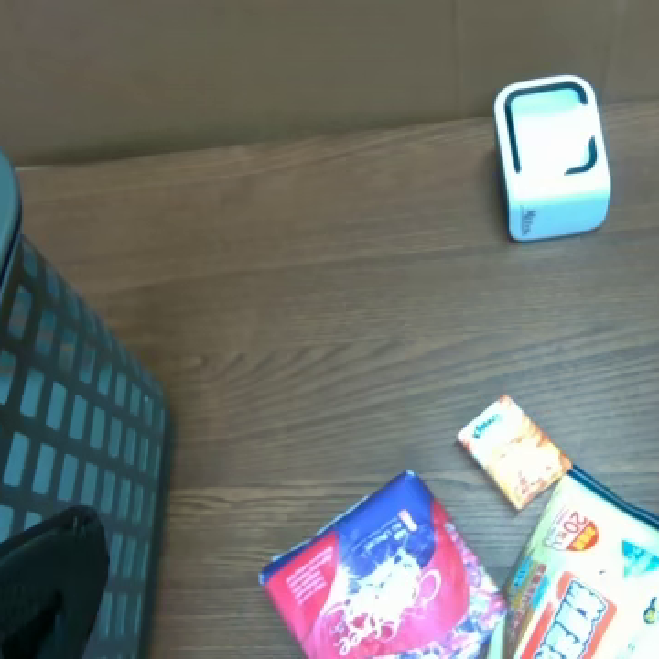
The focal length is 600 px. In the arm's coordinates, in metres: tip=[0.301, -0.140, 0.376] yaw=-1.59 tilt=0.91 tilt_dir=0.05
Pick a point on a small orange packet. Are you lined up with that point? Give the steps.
Small orange packet: pixel (504, 440)
Where the gripper would land if lowered straight down: (446, 600)
Gap right in the picture ≈ 0.047 m
Gap up in the picture ≈ 0.115 m
Picture right, in the arm's axes = (cos(yaw), sin(yaw)) = (cos(-1.59), sin(-1.59)) = (-0.019, -1.000)
Picture up, in the arm's axes = (-sin(yaw), cos(yaw)) = (1.000, -0.019)
Move = gap right × picture right + gap up × picture up = 0.047 × (-0.019, -1.000) + 0.115 × (1.000, -0.019) = (0.114, -0.049) m
Target = tip + move = (0.301, -0.140) + (0.114, -0.049) = (0.415, -0.189) m
Distance to move = √(0.114² + (-0.049)²) = 0.124 m
Lined up (within 0.02 m)? 0.124 ≥ 0.02, so no
